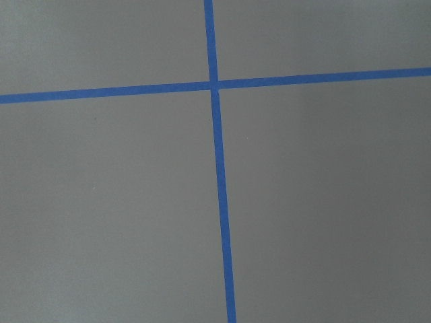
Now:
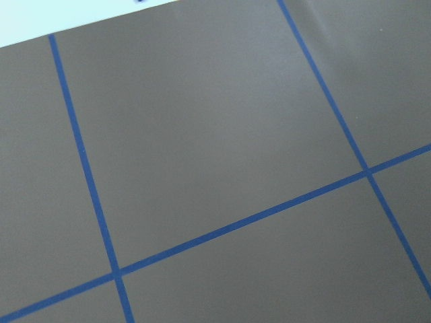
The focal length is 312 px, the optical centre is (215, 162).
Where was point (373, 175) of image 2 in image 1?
out of view
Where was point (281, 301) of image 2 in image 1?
[384, 172]
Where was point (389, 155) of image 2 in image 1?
out of view
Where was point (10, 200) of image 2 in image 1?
out of view
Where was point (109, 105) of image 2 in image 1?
out of view
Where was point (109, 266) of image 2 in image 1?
[208, 74]
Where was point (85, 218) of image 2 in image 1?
[192, 11]
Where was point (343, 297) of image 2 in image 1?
out of view
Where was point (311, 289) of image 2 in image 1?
[422, 170]
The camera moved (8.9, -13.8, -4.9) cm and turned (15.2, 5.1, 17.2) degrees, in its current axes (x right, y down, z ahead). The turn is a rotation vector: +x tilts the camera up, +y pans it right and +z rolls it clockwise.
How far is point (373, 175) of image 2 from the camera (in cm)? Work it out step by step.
Match in image 1: out of view, so can't triangulate
Estimated depth ~ 49.3 cm
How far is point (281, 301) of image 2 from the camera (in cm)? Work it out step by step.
Match in image 1: (384, 172)
Lens distortion: small
Corrected for the turn = (384, 172) rotated by (-15.2, -5.1, -17.2) degrees = (361, 207)
Parallax in y = 207 - 301 = -94 px
Pixels from centre = 207 - 162 = 45 px
Depth = (focal length * move down - pixels from centre * move ahead) / parallax = (312 * (-13.8) - 45 * (-4.9)) / (-94) = (-4305.6 - (-220.5)) / (-94) = -4085.1 / (-94) = 43.5 cm
